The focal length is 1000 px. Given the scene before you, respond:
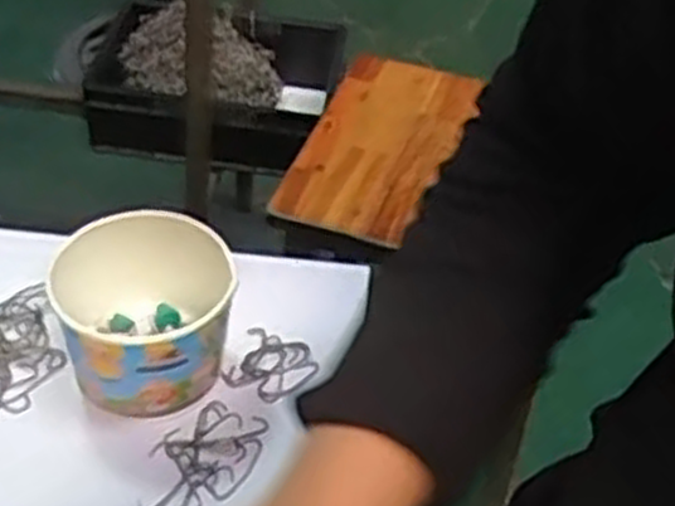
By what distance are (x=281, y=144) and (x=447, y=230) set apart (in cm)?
112.3

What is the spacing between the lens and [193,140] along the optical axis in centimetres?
135.3

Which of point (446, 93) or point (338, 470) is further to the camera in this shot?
point (446, 93)

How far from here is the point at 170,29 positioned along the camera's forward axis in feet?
5.072

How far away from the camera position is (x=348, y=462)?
0.324 m

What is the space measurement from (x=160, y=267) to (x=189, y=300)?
3.0 centimetres

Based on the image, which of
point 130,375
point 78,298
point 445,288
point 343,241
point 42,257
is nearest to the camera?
point 445,288

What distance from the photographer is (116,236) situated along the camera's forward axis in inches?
21.12

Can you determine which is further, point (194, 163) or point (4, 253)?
point (194, 163)

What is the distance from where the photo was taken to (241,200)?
1991 mm

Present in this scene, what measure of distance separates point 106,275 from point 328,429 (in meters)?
0.244

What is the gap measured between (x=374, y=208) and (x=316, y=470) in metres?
0.641

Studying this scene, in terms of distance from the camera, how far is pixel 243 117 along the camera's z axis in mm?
1415

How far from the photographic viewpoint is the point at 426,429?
0.348 m

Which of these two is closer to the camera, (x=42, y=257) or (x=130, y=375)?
(x=130, y=375)

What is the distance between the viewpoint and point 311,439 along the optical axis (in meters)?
0.344

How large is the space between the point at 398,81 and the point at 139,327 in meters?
0.647

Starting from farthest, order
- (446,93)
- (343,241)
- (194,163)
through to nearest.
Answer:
(194,163), (446,93), (343,241)

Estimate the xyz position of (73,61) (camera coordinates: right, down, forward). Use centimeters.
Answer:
(-63.2, -46.0, 238.4)

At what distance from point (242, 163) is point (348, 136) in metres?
0.427

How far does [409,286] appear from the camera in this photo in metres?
0.369

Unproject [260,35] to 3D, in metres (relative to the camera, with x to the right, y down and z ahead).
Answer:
(-0.124, -0.348, 1.606)

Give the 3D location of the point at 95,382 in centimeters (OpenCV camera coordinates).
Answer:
(-12.7, 6.8, 51.8)
